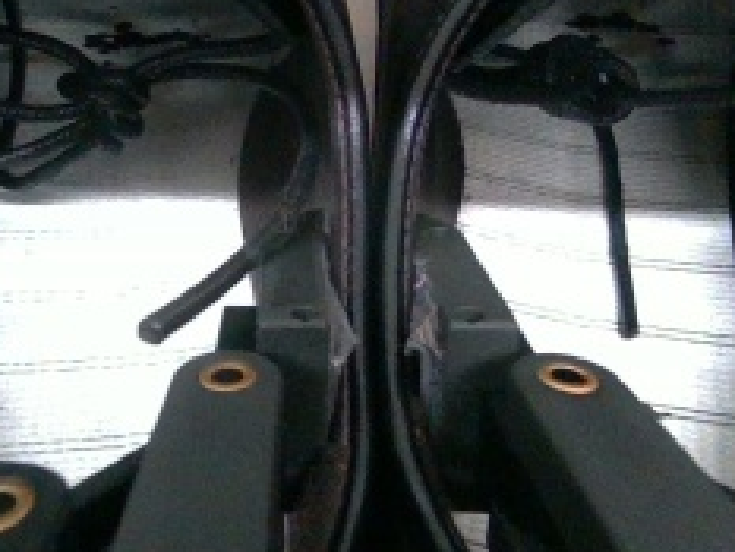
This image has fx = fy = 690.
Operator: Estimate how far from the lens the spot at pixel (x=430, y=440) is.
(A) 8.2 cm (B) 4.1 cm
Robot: A
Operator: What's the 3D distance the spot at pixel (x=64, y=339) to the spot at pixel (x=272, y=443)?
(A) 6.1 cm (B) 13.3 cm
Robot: B
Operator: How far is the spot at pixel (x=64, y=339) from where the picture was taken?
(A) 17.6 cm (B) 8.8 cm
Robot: A
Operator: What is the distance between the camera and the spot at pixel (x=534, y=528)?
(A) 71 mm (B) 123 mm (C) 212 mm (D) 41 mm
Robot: A
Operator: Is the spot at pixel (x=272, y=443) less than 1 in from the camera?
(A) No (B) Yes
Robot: A
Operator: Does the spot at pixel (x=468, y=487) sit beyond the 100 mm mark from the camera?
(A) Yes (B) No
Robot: B
